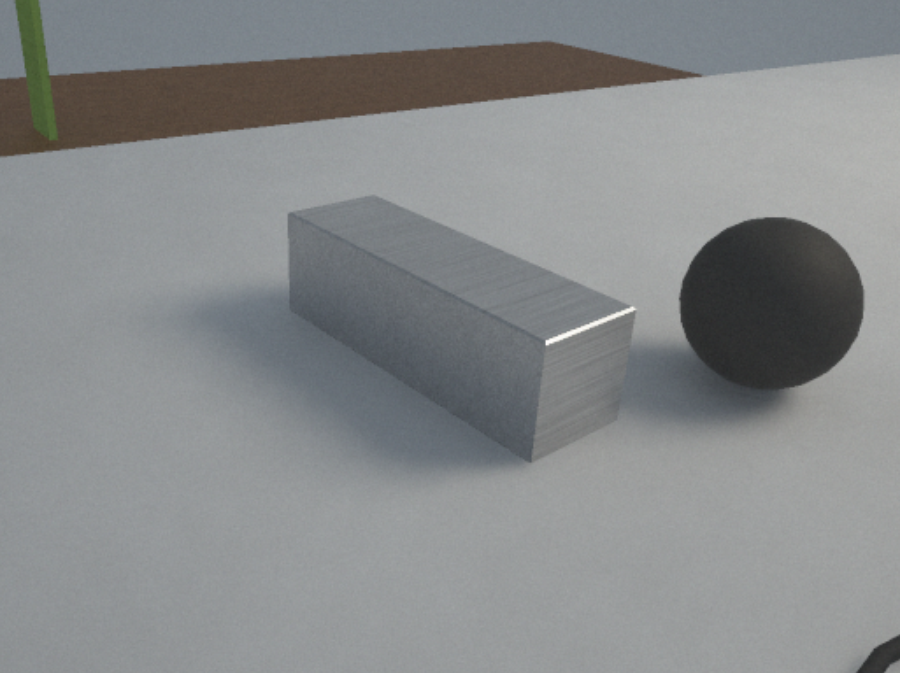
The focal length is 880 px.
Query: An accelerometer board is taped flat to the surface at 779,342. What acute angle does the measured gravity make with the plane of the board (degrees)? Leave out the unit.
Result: 1
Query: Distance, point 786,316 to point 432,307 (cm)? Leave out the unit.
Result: 11
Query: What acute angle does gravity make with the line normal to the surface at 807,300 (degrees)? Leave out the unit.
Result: 63
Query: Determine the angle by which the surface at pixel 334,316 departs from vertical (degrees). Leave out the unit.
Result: 0
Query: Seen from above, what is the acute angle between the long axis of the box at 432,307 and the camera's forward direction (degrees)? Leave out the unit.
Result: 44
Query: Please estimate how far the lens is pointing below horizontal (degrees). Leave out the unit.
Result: 27
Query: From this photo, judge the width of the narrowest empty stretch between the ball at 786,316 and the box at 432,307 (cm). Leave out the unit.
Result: 3
